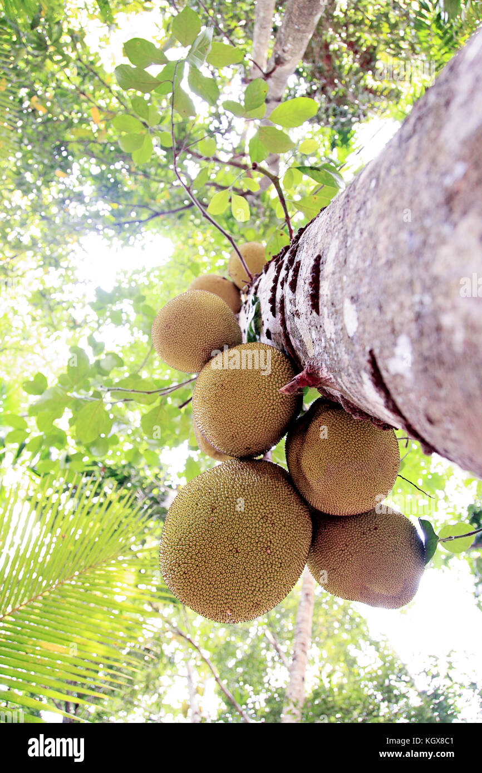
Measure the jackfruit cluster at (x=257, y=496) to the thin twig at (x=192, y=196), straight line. 70.1 centimetres.
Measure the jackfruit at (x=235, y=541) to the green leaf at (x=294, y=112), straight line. 88.2 centimetres.
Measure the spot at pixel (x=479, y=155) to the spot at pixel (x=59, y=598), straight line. 102.3 centimetres.
